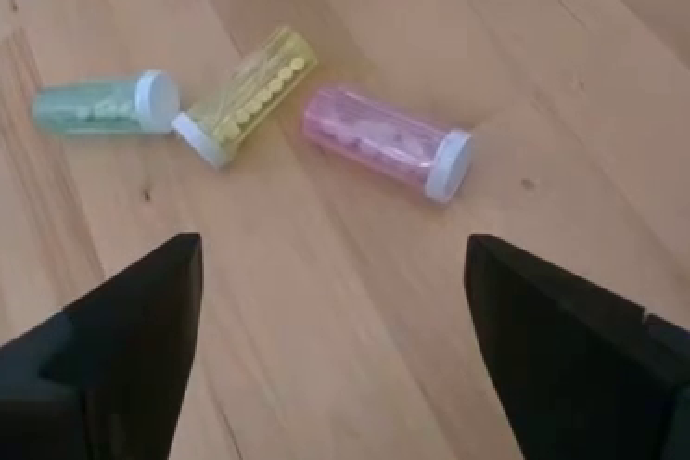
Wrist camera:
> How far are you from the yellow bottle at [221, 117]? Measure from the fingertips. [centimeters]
14.4
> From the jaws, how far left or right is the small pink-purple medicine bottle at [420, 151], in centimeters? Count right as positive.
3.6
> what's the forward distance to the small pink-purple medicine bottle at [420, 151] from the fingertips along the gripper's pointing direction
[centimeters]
10.5
